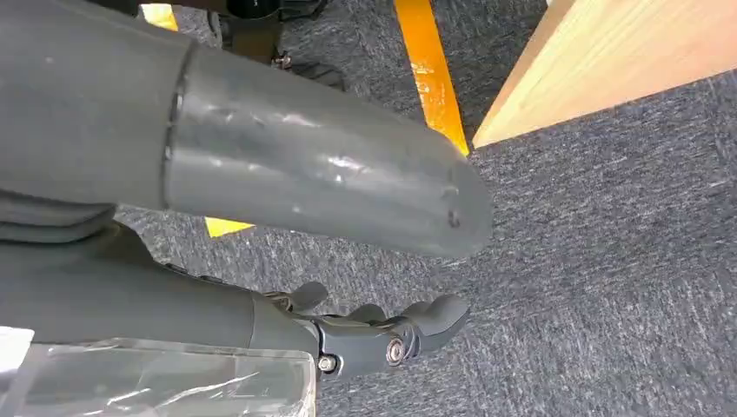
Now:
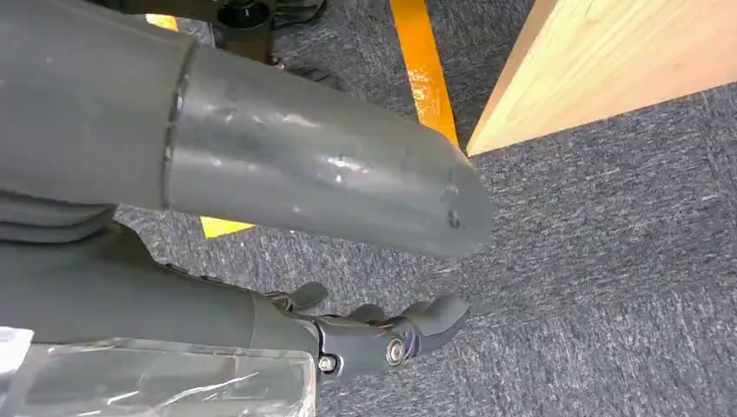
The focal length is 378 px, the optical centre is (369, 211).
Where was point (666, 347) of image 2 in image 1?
[677, 334]
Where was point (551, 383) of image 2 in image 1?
[563, 374]
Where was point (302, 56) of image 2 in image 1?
[304, 50]
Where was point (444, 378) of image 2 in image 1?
[455, 372]
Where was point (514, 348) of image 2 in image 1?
[525, 340]
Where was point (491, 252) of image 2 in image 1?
[500, 244]
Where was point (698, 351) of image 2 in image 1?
[709, 338]
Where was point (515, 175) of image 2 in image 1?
[522, 166]
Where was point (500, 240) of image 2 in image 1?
[508, 231]
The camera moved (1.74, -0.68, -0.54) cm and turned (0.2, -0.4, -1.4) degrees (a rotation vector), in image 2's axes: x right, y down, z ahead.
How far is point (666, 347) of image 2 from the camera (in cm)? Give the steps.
Match in image 1: (677, 334)
Lens distortion: small
Without the rotation = (677, 334) rotated by (-0.2, 0.4, 1.4) degrees = (679, 344)
Parallax in x = 679 - 666 = 13 px
Pixels from centre = 679 - 369 = 310 px
Depth = (focal length * move right - pixels from centre * move ahead) / parallax = (378 * 1.74 - 310 * (-0.54)) / 13 = (657.72 - (-167.4)) / 13 = 825.12 / 13 = 63.5 cm
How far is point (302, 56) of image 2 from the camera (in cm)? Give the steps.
Match in image 1: (304, 50)
Lens distortion: small
Without the rotation = (304, 50) rotated by (-0.2, 0.4, 1.4) degrees = (311, 50)
Parallax in x = 311 - 302 = 9 px, too small to triangulate
Depth: about 72.6 cm
